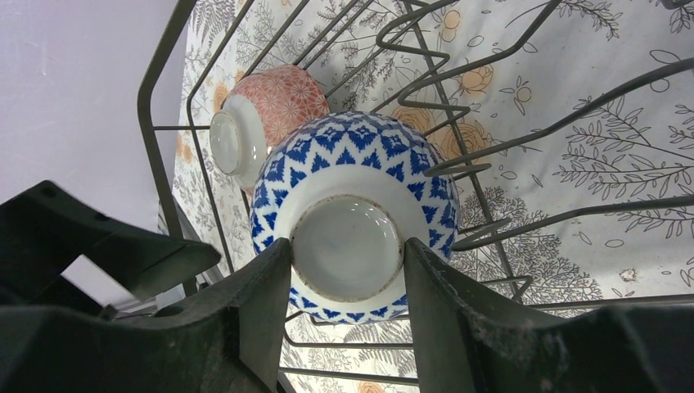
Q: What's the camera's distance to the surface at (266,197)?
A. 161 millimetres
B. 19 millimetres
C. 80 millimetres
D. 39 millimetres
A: A
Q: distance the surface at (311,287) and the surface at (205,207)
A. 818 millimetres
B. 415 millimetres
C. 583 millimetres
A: B
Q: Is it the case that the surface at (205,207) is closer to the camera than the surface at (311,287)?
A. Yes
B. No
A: B
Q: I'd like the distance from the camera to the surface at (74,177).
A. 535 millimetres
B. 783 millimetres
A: A
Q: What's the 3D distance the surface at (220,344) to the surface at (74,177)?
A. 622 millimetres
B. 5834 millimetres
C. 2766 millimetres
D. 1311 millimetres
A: A
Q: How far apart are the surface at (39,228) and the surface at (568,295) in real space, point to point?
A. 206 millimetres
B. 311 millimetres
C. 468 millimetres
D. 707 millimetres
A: B
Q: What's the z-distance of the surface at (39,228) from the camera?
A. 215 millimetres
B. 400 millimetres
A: A
